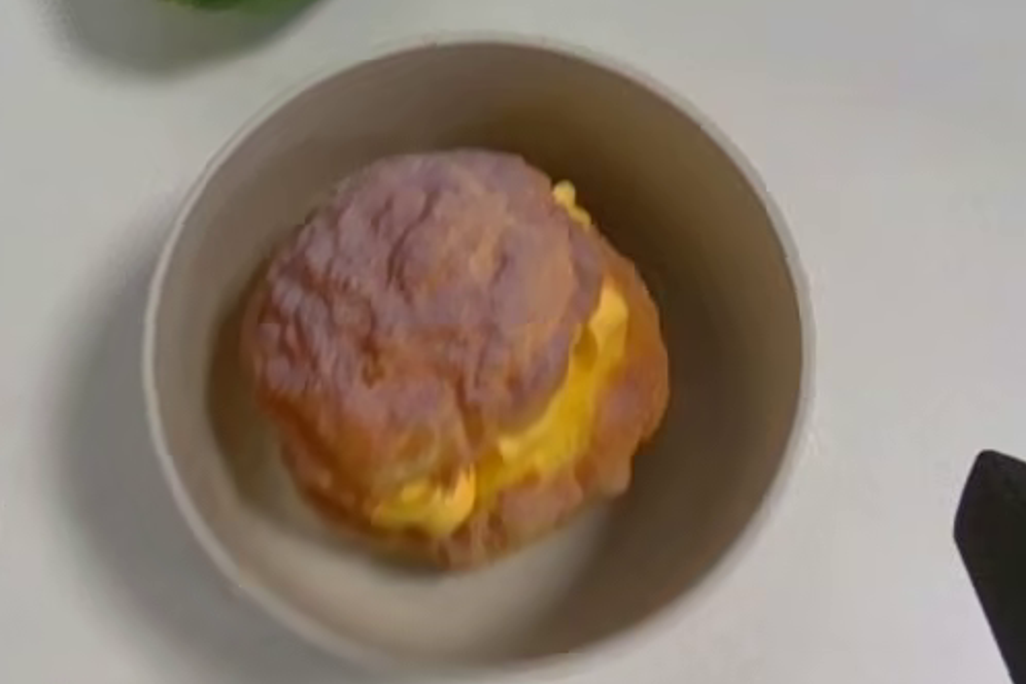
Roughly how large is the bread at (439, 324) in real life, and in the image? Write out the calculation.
Physical size: about 8.3 cm
Edges: (362, 169), (543, 532)
Size in the image = sqrt((543 - 362)^2 + (532 - 169)^2) = 406 px
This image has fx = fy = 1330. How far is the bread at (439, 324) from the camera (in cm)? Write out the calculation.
Depth = focal length * physical size / size in the image = 1330 * 8.3 / 406 = 27.2 cm
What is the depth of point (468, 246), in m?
0.26
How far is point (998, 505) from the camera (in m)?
0.12
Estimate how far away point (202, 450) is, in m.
0.29
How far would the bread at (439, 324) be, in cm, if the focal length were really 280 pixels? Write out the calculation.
Depth = focal length * physical size / size in the image = 280 * 8.3 / 406 = 5.7 cm
